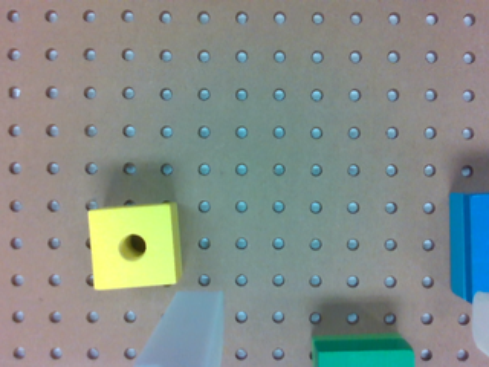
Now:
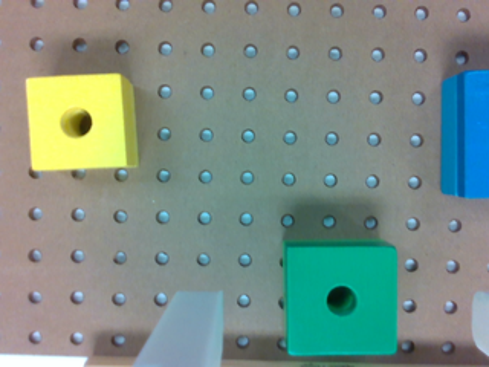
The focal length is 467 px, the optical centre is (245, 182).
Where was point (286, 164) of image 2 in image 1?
[313, 267]
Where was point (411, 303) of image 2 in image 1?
out of view
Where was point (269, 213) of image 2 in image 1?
[299, 311]
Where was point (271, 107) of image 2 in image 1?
[298, 218]
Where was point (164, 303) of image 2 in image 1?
out of view
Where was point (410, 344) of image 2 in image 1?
out of view
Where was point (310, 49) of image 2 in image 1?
[332, 167]
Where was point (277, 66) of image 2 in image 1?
[302, 182]
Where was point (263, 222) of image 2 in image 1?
[293, 320]
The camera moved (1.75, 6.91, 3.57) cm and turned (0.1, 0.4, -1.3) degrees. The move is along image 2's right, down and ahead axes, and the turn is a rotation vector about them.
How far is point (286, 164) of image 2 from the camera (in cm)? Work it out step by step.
Same point in image 1: (313, 267)
Lens distortion: small
With the camera's turn undone = (313, 267) rotated by (-0.1, -0.4, 1.3) degrees = (308, 269)
Disparity in y = 269 - 164 = 105 px
Pixels from centre = 269 - 182 = 87 px
Depth = (focal length * move down - pixels from centre * move ahead) / disparity = (467 * 6.91 - 87 * 3.57) / 105 = (3226.97 - 310.59) / 105 = 2916.38 / 105 = 27.8 cm
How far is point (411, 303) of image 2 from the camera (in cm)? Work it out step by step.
Same point in image 1: out of view, so can't triangulate
Depth by eye: about 28.2 cm
